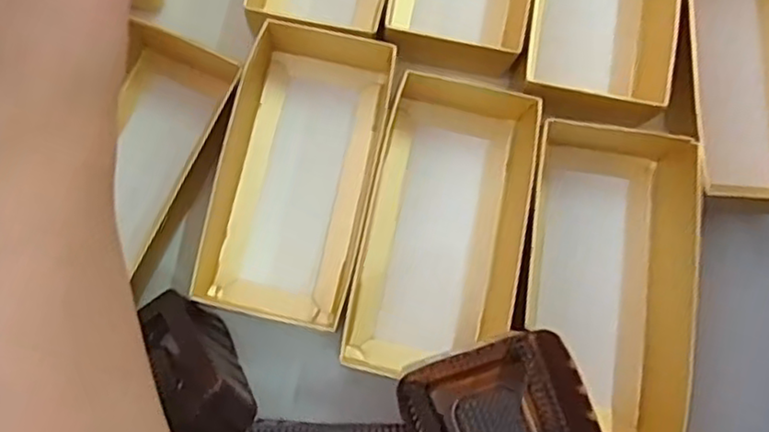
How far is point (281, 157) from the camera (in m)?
0.26
